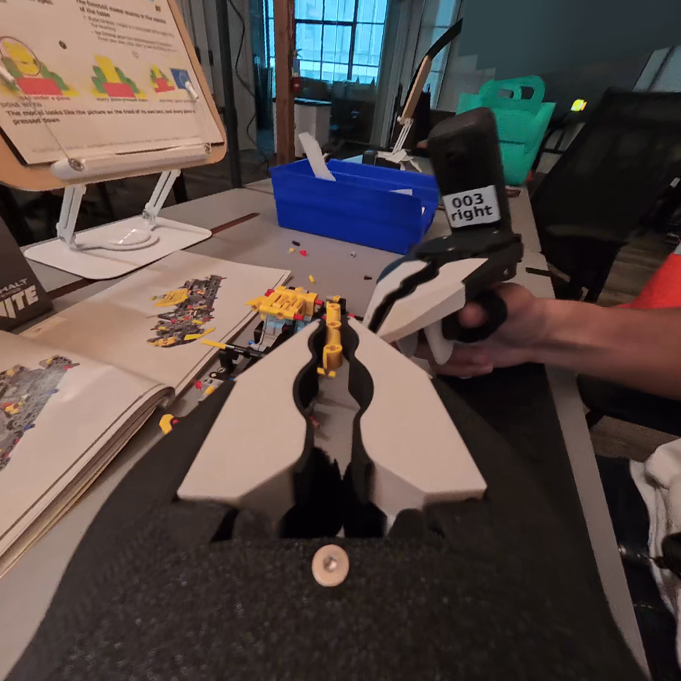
how far away is the spot at pixel (574, 439) from the camera in this shot
27.3cm
quick q: the spot at pixel (201, 39) farther from cam than the spot at pixel (512, 291)?
Yes
Estimate the camera's range to the spot at pixel (499, 102).
112.7cm
How far is the spot at pixel (438, 418) away from the spot at pixel (201, 39)?
580.8cm
Camera-to-spot at pixel (438, 418) range?
8.1cm
Range to the spot at pixel (535, 201)?
128.6cm
how far apart the spot at pixel (588, 166) and the spot at pixel (574, 439)
128.1cm
